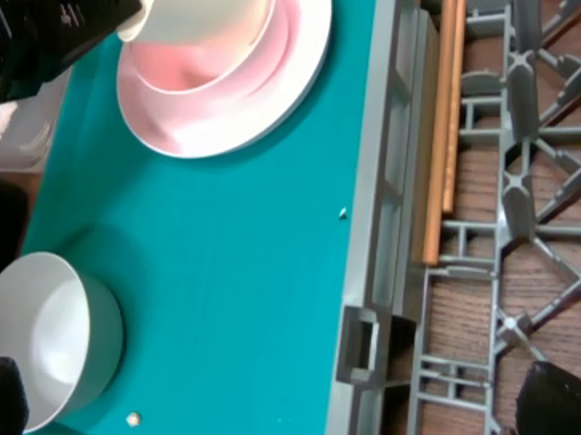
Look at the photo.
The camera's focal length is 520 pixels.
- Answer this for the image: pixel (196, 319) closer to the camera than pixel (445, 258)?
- No
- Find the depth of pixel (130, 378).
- Around 36.9 cm
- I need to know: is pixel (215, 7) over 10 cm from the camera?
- Yes
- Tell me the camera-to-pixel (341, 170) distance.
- Around 33.9 cm
